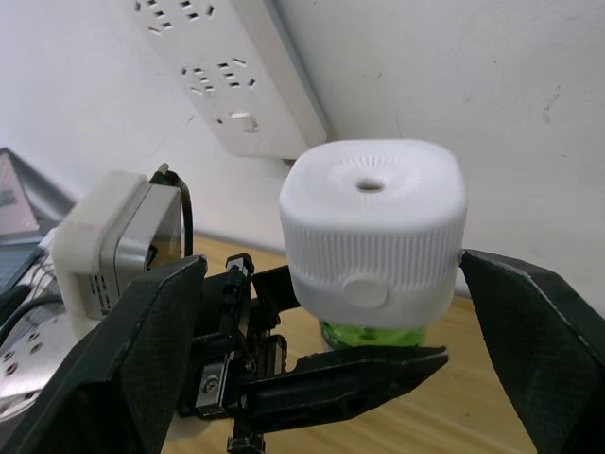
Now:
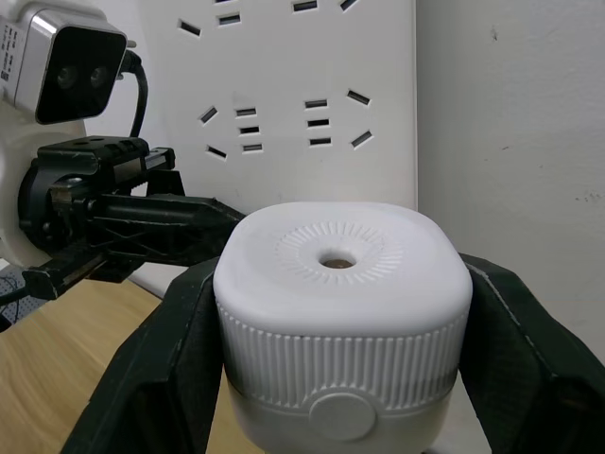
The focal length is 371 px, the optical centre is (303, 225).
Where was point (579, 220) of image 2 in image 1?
[414, 15]
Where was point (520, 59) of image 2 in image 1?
out of view
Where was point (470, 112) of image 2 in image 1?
out of view
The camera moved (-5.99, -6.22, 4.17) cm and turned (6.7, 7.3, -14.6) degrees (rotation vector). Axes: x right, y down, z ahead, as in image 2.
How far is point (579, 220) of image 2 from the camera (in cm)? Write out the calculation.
Match in image 1: (414, 15)
Lens distortion: small
With the camera's turn undone = (414, 15) rotated by (-6.7, -7.3, 14.6) degrees = (400, 100)
Disparity in x = 400 − 579 = -179 px
Pixels from centre = 400 − 303 = 97 px
Depth = (focal length × move right − pixels from centre × move ahead) ÷ disparity = (371 × (-5.99) − 97 × 4.17) ÷ (-179) = (-2222.29 − 404.49) ÷ (-179) = -2626.78 ÷ (-179) = 14.7 cm
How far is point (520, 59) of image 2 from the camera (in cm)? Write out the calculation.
Match in image 1: out of view, so can't triangulate
Estimated depth ≈ 12.8 cm
